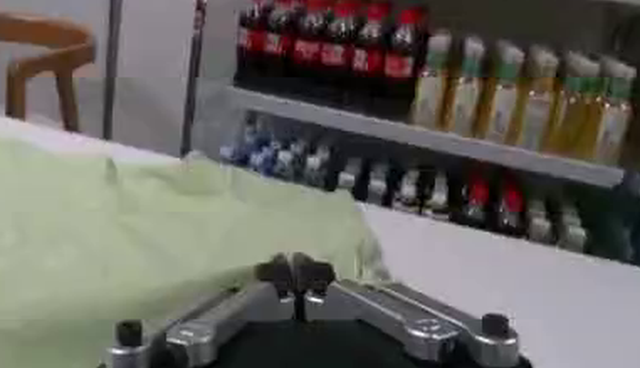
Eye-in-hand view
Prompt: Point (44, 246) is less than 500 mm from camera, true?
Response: yes

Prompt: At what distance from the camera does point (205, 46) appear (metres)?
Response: approximately 1.336 m

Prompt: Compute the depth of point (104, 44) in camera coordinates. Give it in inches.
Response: approximately 77.9 in

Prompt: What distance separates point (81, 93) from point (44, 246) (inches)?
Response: approximately 74.8 in

